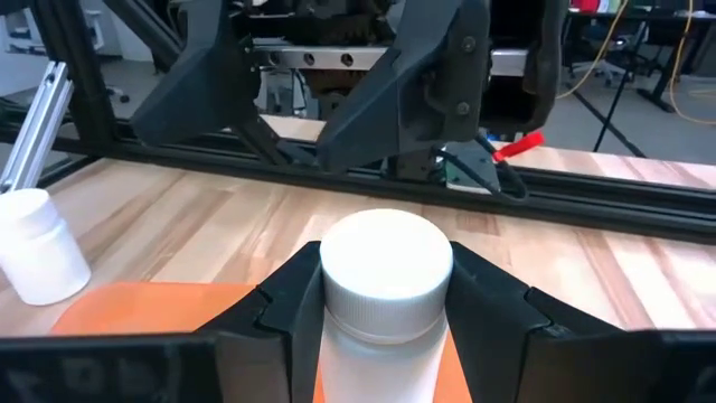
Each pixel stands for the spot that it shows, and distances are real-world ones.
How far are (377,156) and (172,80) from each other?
8.8cm

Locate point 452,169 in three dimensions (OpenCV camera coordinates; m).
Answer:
(0.095, -0.029, 0.356)

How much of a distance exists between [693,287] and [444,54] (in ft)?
0.95

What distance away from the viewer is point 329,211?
34.7 centimetres

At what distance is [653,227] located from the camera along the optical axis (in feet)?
1.06

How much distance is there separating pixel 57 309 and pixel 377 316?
0.26m

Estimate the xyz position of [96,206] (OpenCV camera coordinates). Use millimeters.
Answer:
(-243, 7, 341)

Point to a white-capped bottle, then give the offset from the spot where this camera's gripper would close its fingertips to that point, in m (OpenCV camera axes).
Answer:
[385,279], offset (-0.003, 0.001, -0.018)

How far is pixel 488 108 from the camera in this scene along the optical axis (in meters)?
0.16

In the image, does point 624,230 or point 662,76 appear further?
point 662,76

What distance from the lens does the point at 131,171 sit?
0.40 metres

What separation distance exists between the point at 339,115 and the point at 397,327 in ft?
0.21

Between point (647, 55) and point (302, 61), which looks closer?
point (302, 61)

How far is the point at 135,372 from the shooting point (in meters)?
0.03

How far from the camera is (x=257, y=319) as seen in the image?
0.06 meters

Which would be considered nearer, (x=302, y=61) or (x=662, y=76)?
(x=302, y=61)

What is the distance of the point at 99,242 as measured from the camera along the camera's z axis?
0.976 ft

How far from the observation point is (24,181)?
34.8 centimetres
